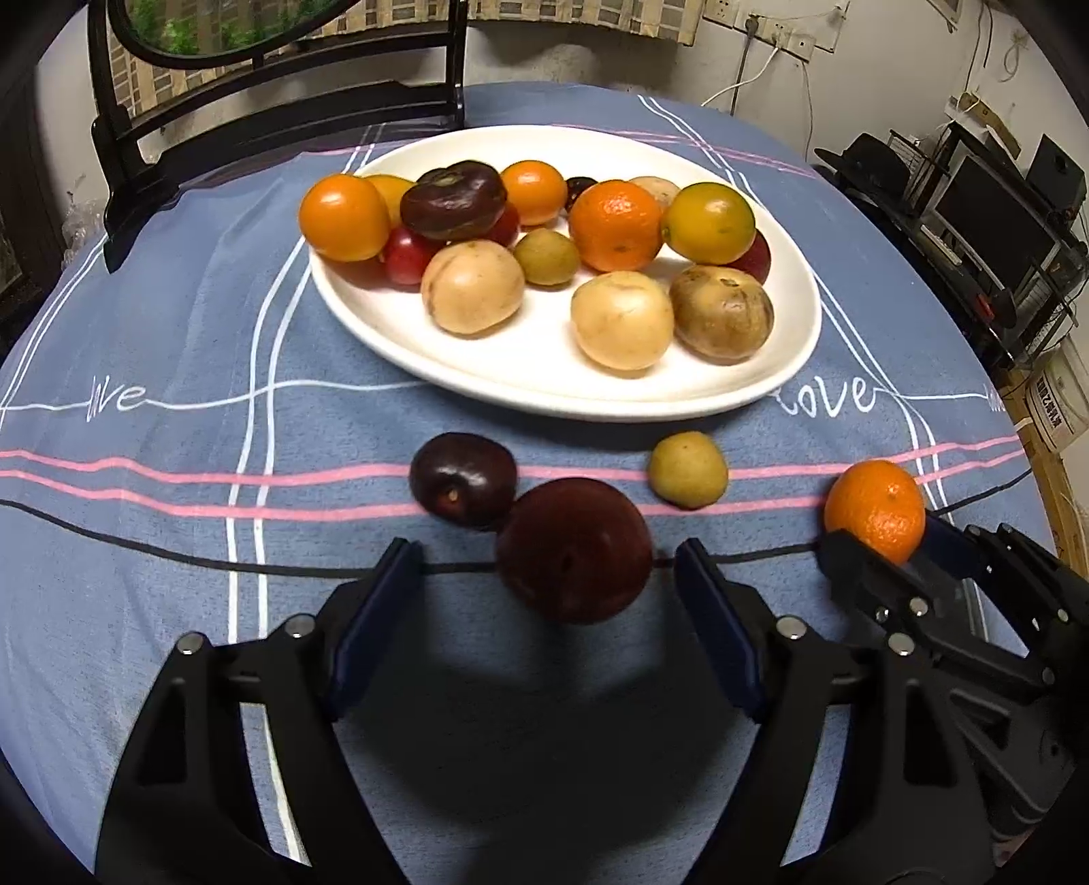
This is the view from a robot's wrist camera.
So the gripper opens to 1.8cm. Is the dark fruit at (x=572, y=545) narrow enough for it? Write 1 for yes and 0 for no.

0

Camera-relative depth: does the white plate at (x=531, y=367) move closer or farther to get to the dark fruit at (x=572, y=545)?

Closer

